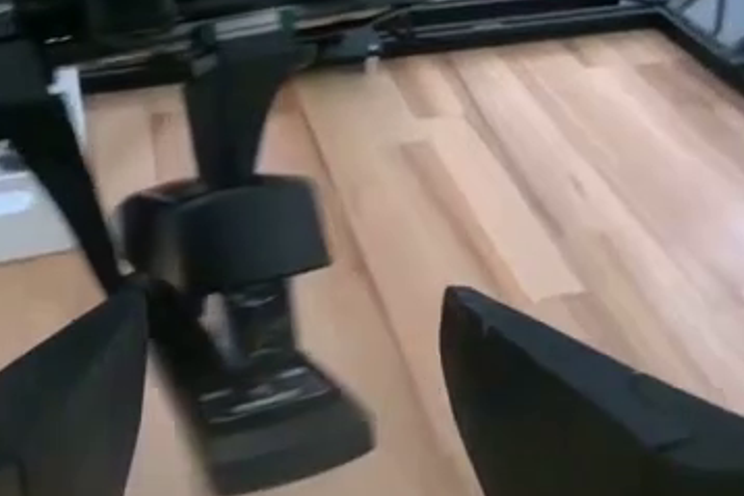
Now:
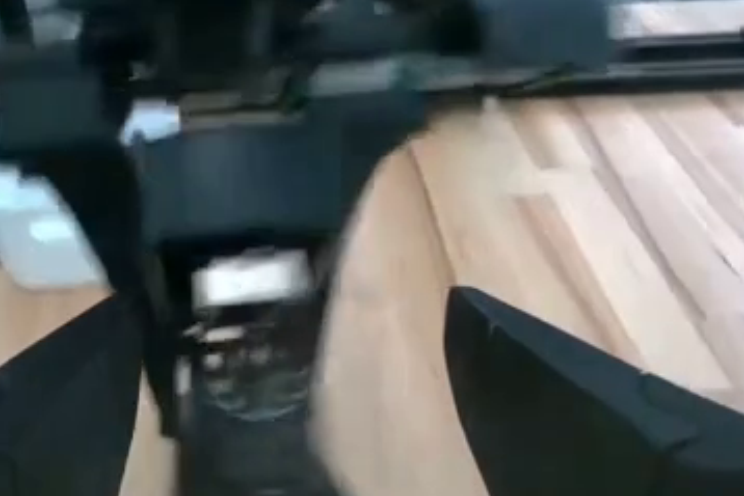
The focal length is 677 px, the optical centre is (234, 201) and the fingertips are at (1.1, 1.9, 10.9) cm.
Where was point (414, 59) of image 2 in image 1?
[285, 8]
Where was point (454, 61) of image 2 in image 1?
[316, 7]
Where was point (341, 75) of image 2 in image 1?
[236, 22]
